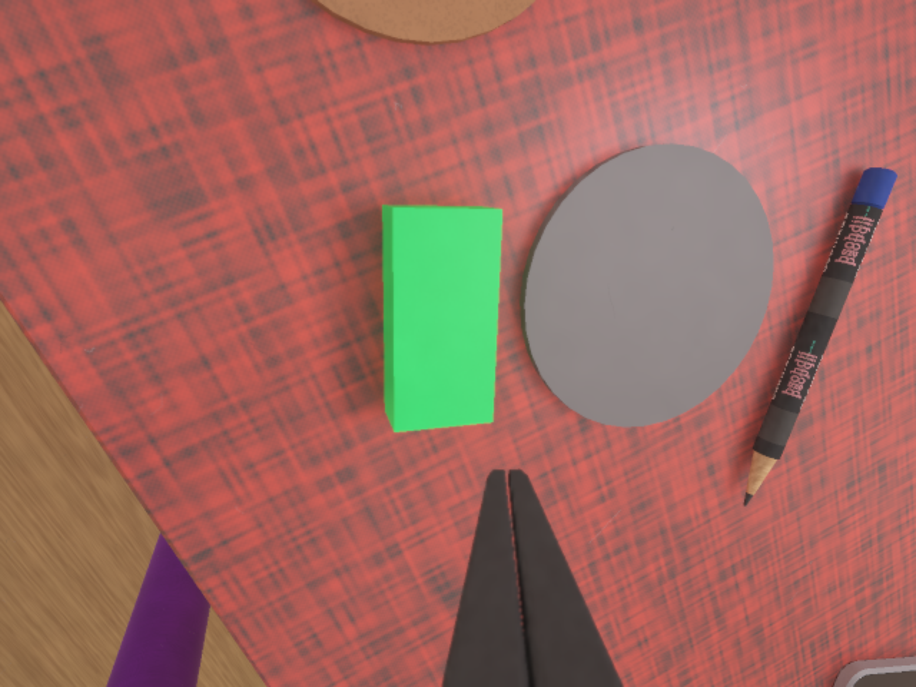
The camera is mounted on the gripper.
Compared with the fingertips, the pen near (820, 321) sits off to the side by 13 centimetres right.
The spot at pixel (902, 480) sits 25 centimetres from the gripper's fingertips.
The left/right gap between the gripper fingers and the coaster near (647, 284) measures 5 centimetres right.
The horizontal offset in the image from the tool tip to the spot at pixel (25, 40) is 11 centimetres left.
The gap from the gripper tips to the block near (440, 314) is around 6 centimetres.
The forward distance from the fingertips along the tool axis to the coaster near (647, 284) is 9 centimetres.
